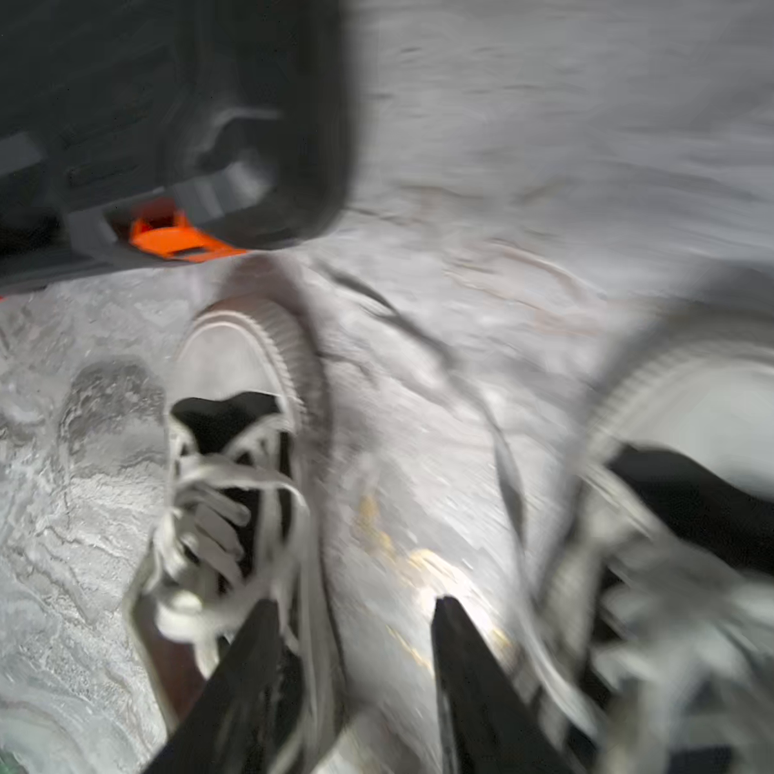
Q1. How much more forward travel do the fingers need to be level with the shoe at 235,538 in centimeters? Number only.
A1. 7.9

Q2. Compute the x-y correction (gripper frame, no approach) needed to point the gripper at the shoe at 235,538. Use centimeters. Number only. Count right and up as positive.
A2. (-5.6, -5.7)

